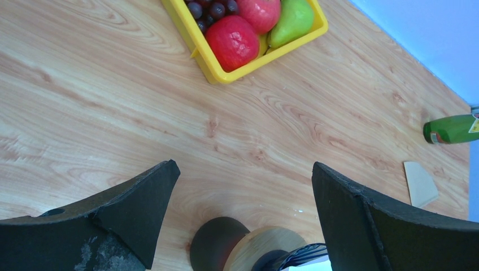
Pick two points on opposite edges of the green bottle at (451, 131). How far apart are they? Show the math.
Real size: about 6.4 cm
Endpoints: (450, 116), (453, 143)
Size in pixels = sqrt((453 - 450)^2 + (143 - 116)^2) = 27 px
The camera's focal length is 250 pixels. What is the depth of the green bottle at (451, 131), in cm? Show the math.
Depth = focal length * real size / size in pixels = 250 * 6.4 / 27 = 59.3 cm
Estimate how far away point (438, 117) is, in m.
0.677
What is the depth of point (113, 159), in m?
0.303
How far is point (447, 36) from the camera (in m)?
0.604
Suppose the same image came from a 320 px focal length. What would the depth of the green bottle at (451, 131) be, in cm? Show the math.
Depth = focal length * real size / size in pixels = 320 * 6.4 / 27 = 75.9 cm
